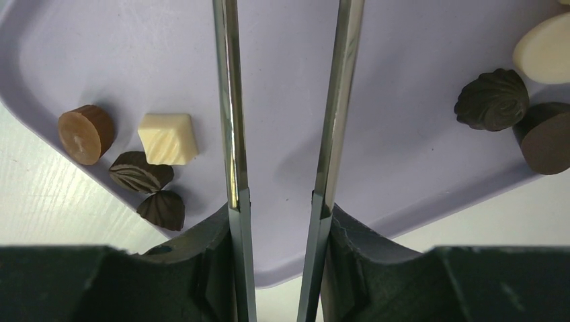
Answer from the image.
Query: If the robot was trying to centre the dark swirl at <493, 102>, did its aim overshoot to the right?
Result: no
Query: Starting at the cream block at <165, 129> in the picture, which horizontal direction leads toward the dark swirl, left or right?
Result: right
